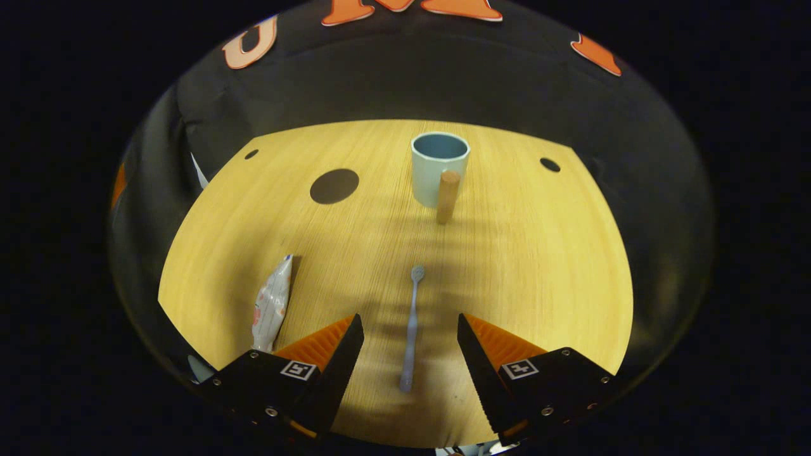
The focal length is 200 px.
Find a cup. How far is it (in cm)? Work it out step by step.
Pixel: (440, 149)
Opposite edges: (412, 169), (465, 169)
Apparent size = 465 − 412 = 53 px
Actual size ≈ 5.7 cm
Depth = focal length × actual size ÷ apparent size = 200 × 5.7 ÷ 53 = 21.5 cm
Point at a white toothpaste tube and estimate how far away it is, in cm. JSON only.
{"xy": [271, 298], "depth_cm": 17.7}
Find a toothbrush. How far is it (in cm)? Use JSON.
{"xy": [418, 271], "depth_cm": 21.2}
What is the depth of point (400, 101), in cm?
35.5
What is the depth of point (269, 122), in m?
0.415
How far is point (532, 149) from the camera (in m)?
0.334
